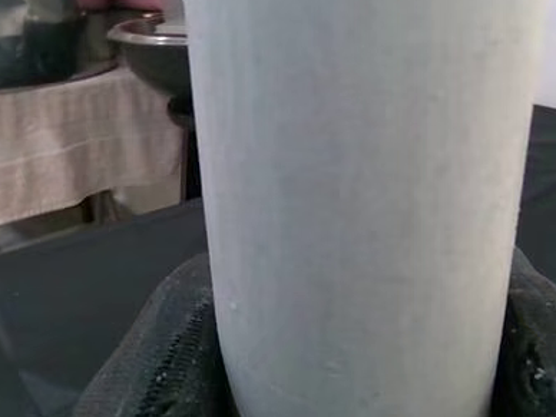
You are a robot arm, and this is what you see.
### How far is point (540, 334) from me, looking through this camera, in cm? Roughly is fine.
Around 6 cm.

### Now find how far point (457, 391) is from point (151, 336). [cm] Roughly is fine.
3 cm or so.

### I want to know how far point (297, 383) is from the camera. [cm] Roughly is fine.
Looks like 6 cm.

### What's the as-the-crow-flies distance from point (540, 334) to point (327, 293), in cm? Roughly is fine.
Around 3 cm.

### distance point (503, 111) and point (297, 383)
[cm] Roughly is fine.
roughly 3 cm

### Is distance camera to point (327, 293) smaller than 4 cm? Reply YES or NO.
NO

